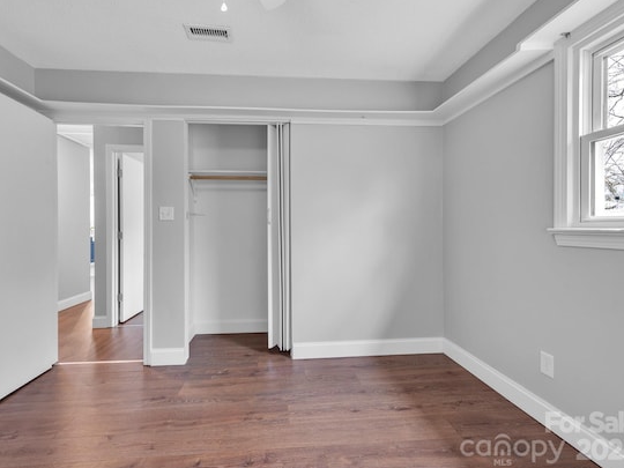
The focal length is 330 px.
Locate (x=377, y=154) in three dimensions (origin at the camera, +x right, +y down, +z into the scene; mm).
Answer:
(577, -715, 2989)

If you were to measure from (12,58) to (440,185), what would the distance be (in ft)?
11.9

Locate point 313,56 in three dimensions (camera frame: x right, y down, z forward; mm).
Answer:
(8, -1388, 2571)

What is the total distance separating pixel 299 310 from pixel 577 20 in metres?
2.55

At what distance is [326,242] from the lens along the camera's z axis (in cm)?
294

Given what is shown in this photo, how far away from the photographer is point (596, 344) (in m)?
1.69

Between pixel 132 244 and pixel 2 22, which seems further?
pixel 132 244

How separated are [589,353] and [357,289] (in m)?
1.59

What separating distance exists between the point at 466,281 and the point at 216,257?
2433 millimetres

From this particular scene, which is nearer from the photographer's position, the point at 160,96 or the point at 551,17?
the point at 551,17

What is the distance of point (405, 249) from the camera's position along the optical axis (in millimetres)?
3031

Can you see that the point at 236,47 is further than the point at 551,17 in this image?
Yes

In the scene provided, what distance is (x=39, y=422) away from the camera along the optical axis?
1882mm

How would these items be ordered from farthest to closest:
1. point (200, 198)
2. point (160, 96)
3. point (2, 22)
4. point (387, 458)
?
point (200, 198), point (160, 96), point (2, 22), point (387, 458)

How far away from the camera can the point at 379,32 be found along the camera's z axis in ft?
7.54

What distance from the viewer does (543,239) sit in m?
2.00

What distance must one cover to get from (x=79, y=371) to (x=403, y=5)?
3535 millimetres

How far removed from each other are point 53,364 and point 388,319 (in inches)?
115

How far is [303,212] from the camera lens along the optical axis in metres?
2.91

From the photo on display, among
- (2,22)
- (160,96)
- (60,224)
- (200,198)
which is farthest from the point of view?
(60,224)

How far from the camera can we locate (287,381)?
8.07 feet

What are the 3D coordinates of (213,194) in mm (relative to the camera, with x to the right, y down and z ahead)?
(-1078, -427, 3523)

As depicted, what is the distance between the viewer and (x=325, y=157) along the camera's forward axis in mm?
2930
